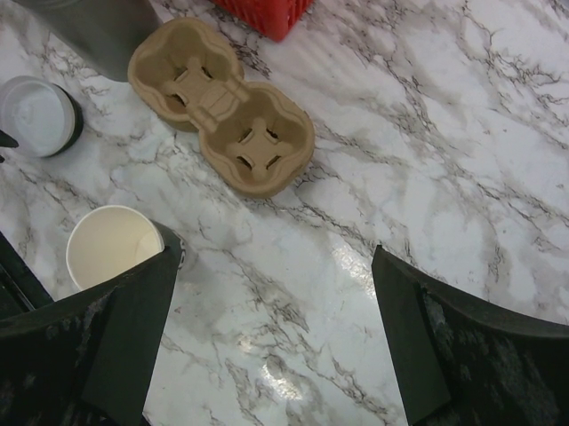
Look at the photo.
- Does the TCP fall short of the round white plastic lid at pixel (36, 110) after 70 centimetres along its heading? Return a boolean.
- False
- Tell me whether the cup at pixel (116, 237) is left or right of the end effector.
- Left.
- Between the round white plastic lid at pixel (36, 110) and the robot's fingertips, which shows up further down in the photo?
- The robot's fingertips.
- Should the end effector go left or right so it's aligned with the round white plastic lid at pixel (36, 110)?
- Left.
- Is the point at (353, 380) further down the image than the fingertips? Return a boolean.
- True.
